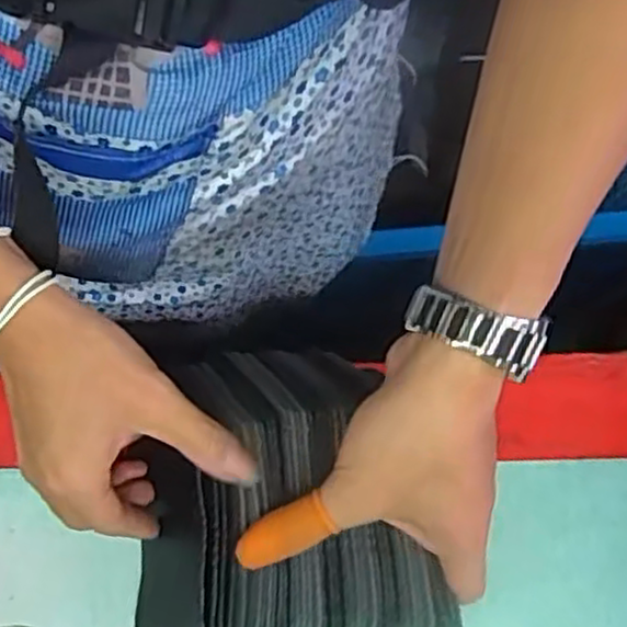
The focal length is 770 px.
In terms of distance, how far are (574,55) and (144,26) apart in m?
0.158

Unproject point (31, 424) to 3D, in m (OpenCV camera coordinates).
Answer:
(-0.125, 0.049, 0.320)

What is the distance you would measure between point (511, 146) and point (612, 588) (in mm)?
267

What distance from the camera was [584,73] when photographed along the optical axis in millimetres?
308

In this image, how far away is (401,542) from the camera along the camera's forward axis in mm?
366

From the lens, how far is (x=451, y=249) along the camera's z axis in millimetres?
342

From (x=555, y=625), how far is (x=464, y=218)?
245 mm

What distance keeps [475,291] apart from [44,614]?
0.276 m

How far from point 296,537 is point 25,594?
0.166 metres

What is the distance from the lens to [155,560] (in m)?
0.402

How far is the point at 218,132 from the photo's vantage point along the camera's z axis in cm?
34.9

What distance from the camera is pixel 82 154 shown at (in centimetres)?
33.8

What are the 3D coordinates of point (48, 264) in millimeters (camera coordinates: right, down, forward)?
(-121, -22, 338)

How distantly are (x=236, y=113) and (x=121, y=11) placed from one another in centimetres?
6.9

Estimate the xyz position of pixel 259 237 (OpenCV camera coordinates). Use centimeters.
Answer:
(-3.8, -4.7, 49.4)

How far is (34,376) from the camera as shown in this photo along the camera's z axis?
31.6 centimetres

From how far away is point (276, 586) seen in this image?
13.81 inches

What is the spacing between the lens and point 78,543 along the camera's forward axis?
401 millimetres
